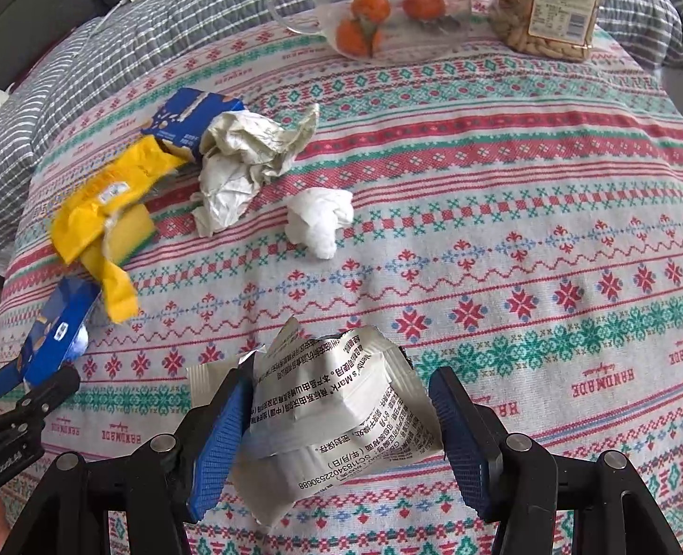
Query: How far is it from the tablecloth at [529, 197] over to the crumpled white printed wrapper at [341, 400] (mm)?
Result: 166
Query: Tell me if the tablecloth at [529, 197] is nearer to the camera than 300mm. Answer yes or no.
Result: Yes
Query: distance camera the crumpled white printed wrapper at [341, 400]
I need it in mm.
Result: 81
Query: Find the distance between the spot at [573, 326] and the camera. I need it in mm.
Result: 143
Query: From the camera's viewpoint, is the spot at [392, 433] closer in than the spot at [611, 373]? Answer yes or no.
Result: Yes
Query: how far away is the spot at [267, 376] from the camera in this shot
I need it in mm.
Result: 99
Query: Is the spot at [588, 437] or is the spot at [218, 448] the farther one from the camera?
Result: spot at [588, 437]
